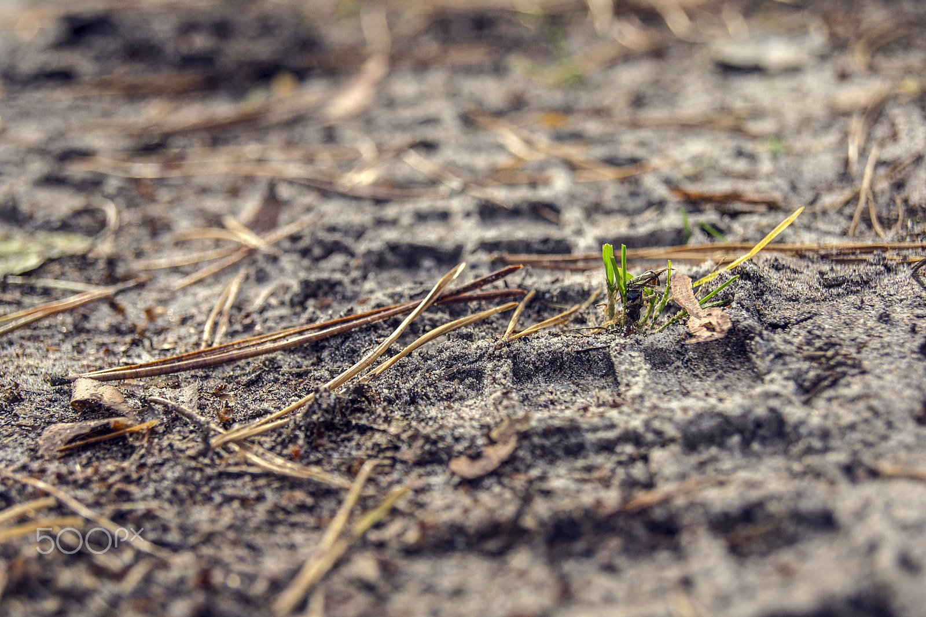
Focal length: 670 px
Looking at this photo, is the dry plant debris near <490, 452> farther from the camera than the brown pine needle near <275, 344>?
No
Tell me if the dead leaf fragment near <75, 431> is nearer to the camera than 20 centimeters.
Yes
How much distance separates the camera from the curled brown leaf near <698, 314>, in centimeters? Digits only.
9.7
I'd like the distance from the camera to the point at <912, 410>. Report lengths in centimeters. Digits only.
8.2
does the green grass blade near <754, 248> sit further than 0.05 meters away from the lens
Yes
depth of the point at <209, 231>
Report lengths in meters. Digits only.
0.141
